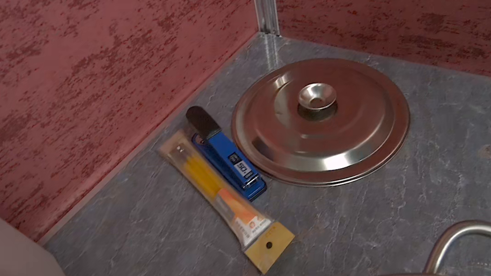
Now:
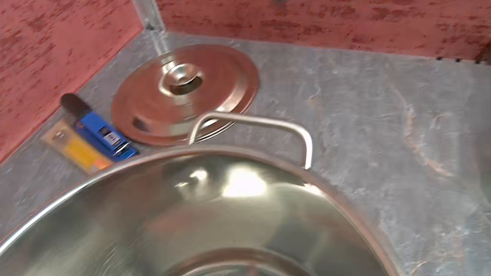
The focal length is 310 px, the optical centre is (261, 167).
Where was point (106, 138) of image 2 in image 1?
[237, 167]
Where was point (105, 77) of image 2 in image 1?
[222, 85]
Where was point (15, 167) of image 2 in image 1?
[131, 178]
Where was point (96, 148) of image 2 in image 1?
[222, 174]
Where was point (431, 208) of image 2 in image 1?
out of view
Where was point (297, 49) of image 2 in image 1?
[456, 78]
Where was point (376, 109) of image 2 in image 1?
out of view
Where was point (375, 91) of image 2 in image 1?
out of view
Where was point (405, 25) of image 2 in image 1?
out of view
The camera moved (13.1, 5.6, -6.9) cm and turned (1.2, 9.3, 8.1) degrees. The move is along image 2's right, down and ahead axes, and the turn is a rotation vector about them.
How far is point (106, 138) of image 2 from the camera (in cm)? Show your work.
Same point in image 1: (237, 167)
Lens distortion: small
Without the rotation = (237, 167) rotated by (-1.2, -9.3, -8.1) degrees = (186, 181)
Shift in x = 186 - 106 = 80 px
Pixels from centre = 186 - 261 = -75 px
Depth = (focal length * move right - pixels from centre * move ahead) / shift = (310 * 13.1 - (-75) * (-6.9)) / 80 = (4061 - 517.5) / 80 = 3543.5 / 80 = 44.3 cm
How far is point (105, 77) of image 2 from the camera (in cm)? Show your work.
Same point in image 1: (222, 85)
Lens distortion: small, but non-square pixels can throw off triangulation
Depth ~ 61.8 cm
